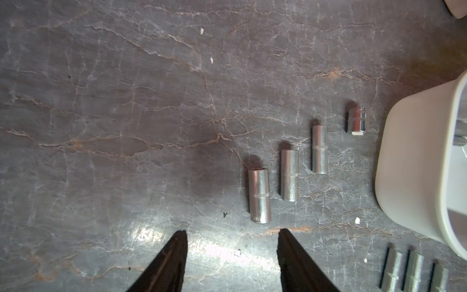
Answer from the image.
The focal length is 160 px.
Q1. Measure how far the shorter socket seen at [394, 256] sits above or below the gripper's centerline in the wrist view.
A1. down 0.103 m

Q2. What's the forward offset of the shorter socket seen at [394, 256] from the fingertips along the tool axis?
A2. 0.051 m

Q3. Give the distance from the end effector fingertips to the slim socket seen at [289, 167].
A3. 0.093 m

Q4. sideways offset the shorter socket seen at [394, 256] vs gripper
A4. right 0.188 m

